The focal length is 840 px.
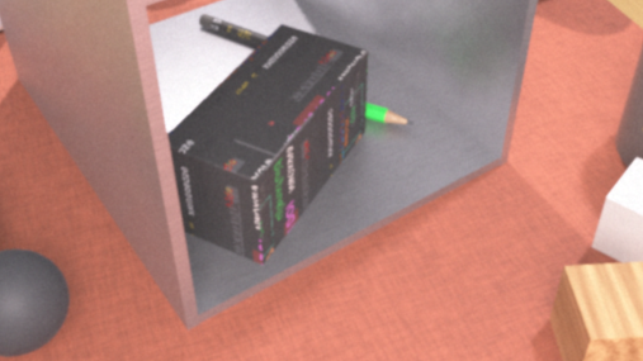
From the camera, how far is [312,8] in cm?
70.6

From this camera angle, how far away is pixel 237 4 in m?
0.71

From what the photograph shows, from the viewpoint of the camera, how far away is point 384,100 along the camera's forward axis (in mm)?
615

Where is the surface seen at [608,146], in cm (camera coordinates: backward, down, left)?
(-58.9, -2.4, -20.3)

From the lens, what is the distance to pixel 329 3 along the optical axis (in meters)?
0.68

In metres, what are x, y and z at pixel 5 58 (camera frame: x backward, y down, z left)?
(-0.668, -0.097, 0.250)

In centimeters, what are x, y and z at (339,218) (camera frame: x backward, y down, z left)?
(-53.1, 2.4, -1.1)

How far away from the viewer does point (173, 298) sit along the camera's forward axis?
48.1cm

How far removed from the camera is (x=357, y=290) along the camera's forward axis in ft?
1.64

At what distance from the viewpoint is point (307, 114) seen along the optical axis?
0.49m

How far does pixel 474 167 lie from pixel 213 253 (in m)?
0.18

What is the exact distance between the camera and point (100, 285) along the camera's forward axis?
0.51m

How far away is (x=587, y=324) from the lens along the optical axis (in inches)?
16.65
